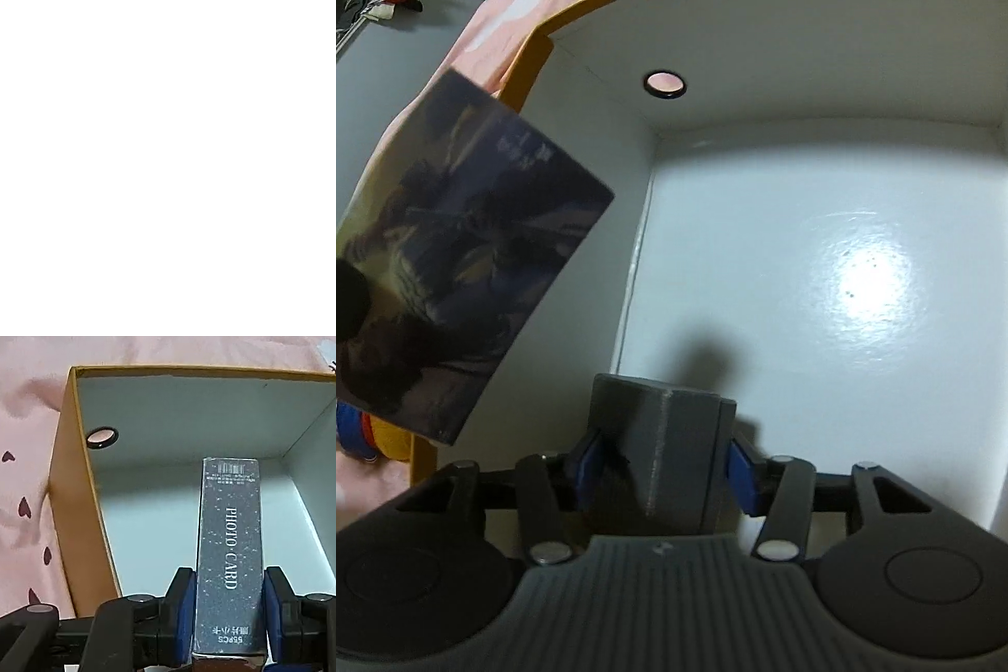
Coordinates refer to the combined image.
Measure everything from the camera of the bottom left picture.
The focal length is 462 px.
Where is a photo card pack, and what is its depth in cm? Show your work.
Position in the image: (229, 550)
Endpoints: (197, 580), (263, 580)
Apparent size = 263 − 197 = 66 px
Physical size ≈ 2.0 cm
Depth = focal length × physical size ÷ apparent size = 462 × 2.0 ÷ 66 = 14.0 cm
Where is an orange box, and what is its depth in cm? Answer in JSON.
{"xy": [84, 526], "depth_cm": 21.8}
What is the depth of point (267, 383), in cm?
31.5
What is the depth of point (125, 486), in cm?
33.8
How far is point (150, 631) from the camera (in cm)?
10.0
